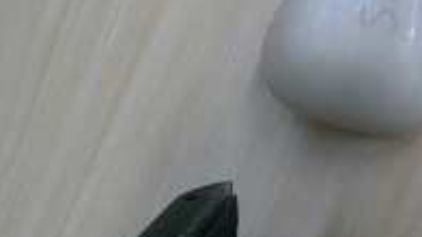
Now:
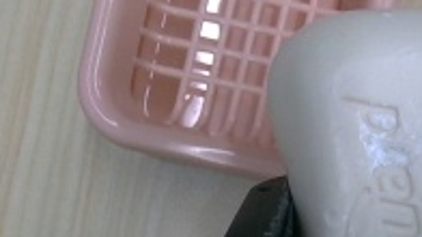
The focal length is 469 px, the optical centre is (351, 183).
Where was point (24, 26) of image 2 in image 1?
out of view
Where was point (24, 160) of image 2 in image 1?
out of view
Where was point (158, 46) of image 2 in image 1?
out of view
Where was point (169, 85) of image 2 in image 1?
out of view
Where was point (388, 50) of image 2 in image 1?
out of view
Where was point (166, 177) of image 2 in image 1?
out of view
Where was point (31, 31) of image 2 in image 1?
out of view
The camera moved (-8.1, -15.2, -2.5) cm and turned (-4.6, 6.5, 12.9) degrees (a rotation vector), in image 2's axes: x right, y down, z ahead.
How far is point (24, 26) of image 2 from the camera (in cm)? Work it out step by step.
Match in image 1: out of view, so can't triangulate
Depth by eye ≈ 16.8 cm
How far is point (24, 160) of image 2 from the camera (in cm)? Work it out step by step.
Match in image 1: out of view, so can't triangulate
Depth by eye ≈ 16.6 cm
